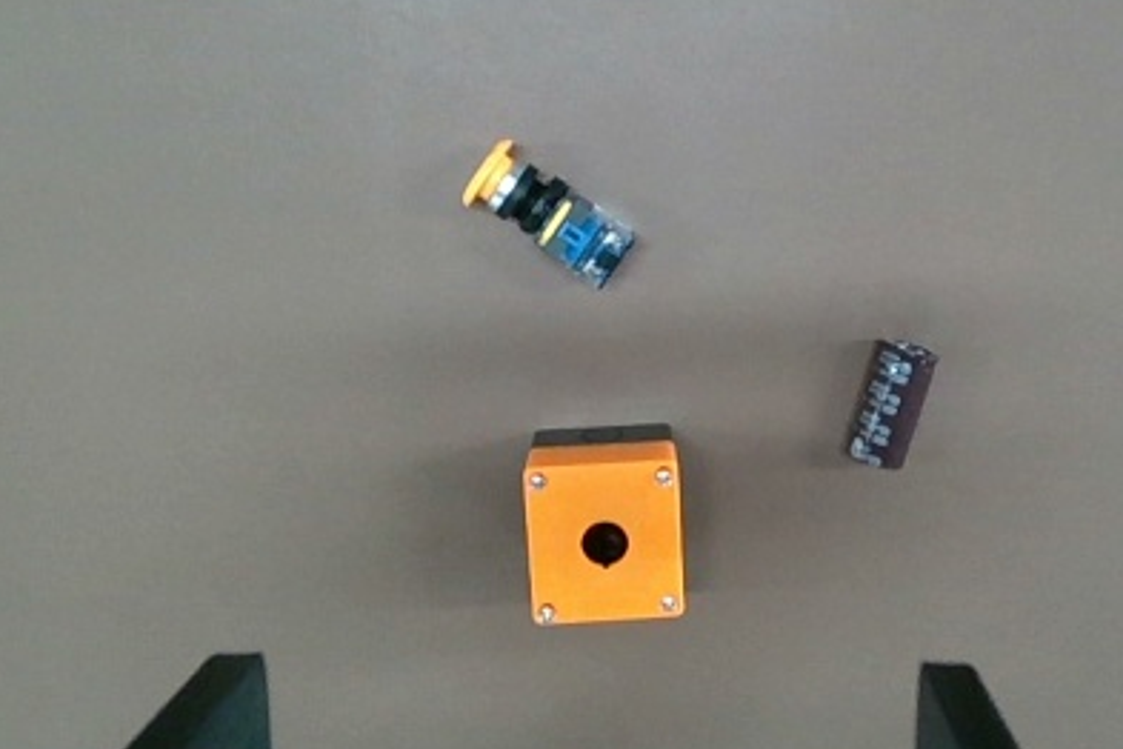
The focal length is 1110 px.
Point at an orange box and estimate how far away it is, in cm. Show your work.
Location: (601, 490)
Edges: (599, 430), (608, 619)
Span in the image = √((608 - 599)² + (619 - 430)²) = 189 px
Real span ≈ 9.0 cm
Distance = focal length · real span / span in the image = 1110 · 9.0 / 189 = 52.9 cm
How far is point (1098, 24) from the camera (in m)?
0.550
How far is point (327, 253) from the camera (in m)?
0.550
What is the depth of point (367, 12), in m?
0.532
